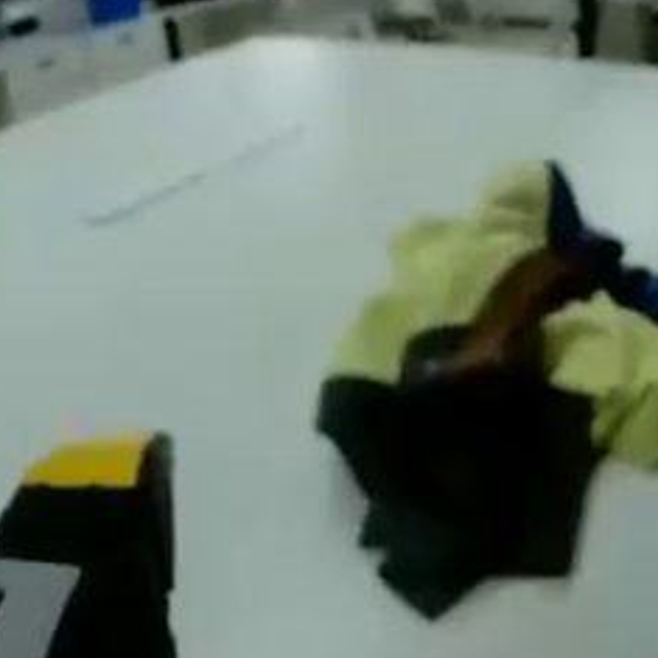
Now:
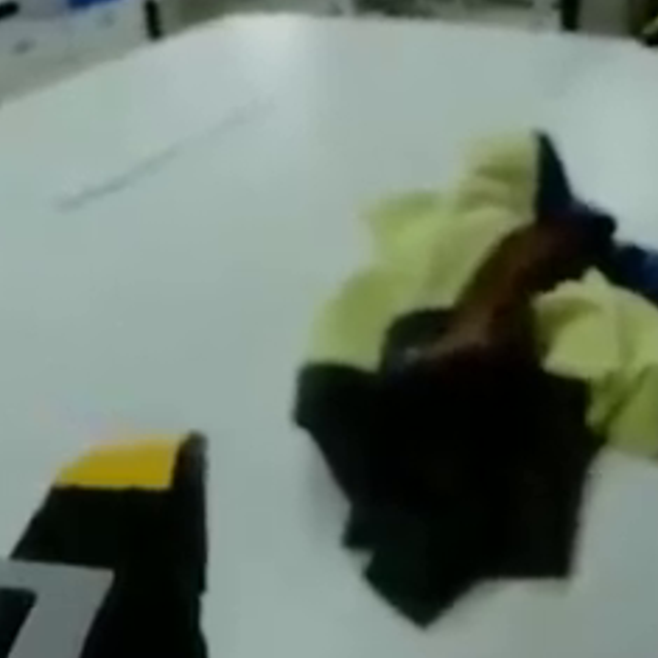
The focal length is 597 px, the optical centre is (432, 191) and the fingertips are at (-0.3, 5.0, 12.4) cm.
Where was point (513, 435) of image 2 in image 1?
[523, 444]
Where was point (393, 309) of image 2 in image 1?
[412, 326]
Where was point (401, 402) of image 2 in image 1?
[420, 412]
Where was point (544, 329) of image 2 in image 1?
[552, 347]
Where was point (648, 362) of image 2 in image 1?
[650, 380]
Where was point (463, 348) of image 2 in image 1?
[479, 363]
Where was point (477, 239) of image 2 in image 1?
[492, 262]
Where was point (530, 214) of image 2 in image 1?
[542, 239]
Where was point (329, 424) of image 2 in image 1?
[351, 432]
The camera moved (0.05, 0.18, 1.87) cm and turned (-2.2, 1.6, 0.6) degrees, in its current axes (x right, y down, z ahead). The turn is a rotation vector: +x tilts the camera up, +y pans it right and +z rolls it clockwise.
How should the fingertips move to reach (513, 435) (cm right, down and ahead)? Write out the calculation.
In image 1: (523, 444)
Lens distortion: too large to triangulate
Estimated depth ≈ 23.4 cm
Right of the camera ≈ 3.4 cm
Down from the camera ≈ 10.2 cm
From the fingertips = (right, down, depth) − fingertips = (3.4, 10.2, 23.4) − (-0.3, 5.0, 12.4) = (3.7, 5.2, 11.0) cm
Is that point where the fingertips would close? no
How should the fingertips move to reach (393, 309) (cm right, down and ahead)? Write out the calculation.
In image 1: (412, 326)
Lens distortion: small
With the camera's turn undone = (412, 326) rotated by (2.2, -1.6, -0.6) degrees = (397, 303)
Parallax in y = 303 − 309 = -6 px, too small to triangulate
Estimated depth ≈ 24.9 cm
Right of the camera = (x − centre x) × depth ÷ focal length = (393 − 432) × 24.9 ÷ 597 = -1.6 cm
Down from the camera = (y − centre y) × depth ÷ focal length = (309 − 191) × 24.9 ÷ 597 = 4.9 cm
From the fingertips = (right, down, depth) − fingertips = (-1.6, 4.9, 24.9) − (-0.3, 5.0, 12.4) = (-1.3, -0.1, 12.5) cm
Is that point where the fingertips would close? no
